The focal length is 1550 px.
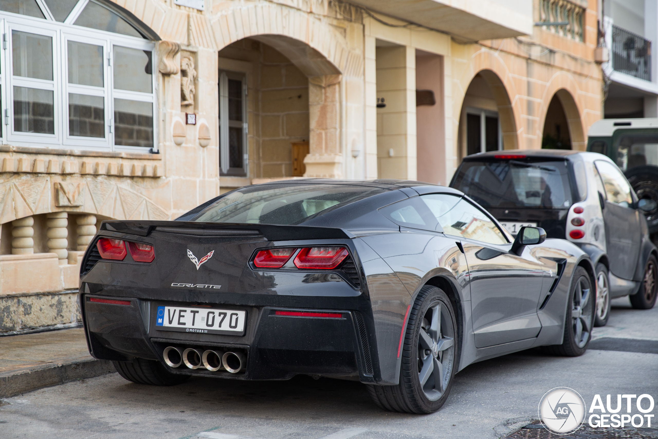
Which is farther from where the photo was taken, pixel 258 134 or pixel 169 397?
pixel 258 134

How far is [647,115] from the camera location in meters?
47.6

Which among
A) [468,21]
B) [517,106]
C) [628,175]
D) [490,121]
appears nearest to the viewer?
[628,175]

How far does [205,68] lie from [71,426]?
10.3 m

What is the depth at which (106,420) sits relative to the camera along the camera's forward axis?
8.18 metres

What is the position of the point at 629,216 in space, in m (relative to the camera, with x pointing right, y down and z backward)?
(3.24, -0.04, -16.68)

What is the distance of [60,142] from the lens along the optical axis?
1502 cm

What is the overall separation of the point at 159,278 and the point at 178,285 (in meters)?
0.17

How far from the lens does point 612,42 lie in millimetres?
40686

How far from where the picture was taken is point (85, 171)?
1491 cm

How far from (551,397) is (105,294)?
2.75 m

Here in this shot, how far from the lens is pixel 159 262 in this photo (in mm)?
8109

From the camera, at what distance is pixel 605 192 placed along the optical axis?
51.3 feet

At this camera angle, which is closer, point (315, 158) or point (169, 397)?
point (169, 397)

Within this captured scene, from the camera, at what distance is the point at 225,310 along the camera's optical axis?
25.6 feet

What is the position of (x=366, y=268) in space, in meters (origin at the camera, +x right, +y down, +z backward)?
(0.18, 0.24, -7.60)

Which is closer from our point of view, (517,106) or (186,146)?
(186,146)

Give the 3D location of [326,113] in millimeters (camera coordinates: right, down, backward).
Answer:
(-43, -1548, -22578)

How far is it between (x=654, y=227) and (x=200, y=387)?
13.4m

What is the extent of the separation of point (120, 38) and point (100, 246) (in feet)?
25.9

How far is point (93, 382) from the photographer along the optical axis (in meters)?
10.2

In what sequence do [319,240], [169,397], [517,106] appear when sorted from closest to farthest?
[319,240]
[169,397]
[517,106]

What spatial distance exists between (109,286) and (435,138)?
19685mm
